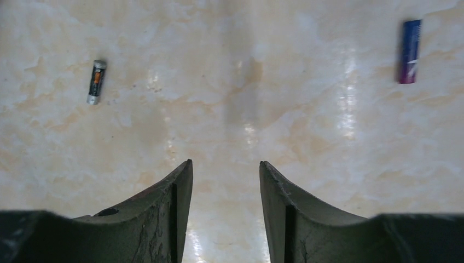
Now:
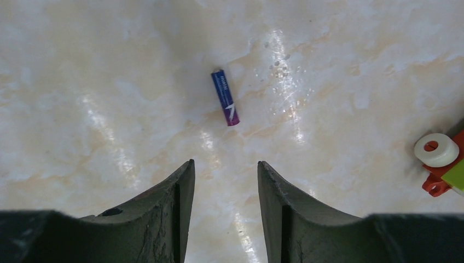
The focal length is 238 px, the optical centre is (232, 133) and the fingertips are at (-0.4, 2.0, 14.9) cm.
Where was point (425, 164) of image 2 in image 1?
out of view
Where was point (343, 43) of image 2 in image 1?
out of view
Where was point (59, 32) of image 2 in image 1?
out of view
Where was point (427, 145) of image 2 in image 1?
out of view
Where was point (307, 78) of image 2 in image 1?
out of view
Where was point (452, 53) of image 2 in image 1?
out of view
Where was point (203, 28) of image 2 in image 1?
out of view
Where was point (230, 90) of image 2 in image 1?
[419, 44]
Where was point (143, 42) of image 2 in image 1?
out of view
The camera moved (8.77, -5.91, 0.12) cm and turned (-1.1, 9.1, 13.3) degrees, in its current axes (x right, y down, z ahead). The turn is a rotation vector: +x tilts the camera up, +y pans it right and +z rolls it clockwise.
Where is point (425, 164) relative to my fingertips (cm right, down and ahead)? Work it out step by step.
Match in image 1: out of view, so can't triangulate
Estimated depth ≈ 20.6 cm
Right of the camera ≈ 17.0 cm
Down from the camera ≈ 2.7 cm
From the fingertips = (right, down, depth) − fingertips = (17.0, 2.7, 20.6) − (-0.4, 2.0, 14.9) = (17.4, 0.7, 5.7) cm
Between the fingers? no
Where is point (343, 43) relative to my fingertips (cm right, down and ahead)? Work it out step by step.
Match in image 1: out of view, so can't triangulate
Estimated depth ≈ 17.7 cm
Right of the camera ≈ 8.4 cm
Down from the camera ≈ -6.8 cm
From the fingertips = (right, down, depth) − fingertips = (8.4, -6.8, 17.7) − (-0.4, 2.0, 14.9) = (8.8, -8.8, 2.8) cm
Between the fingers? no
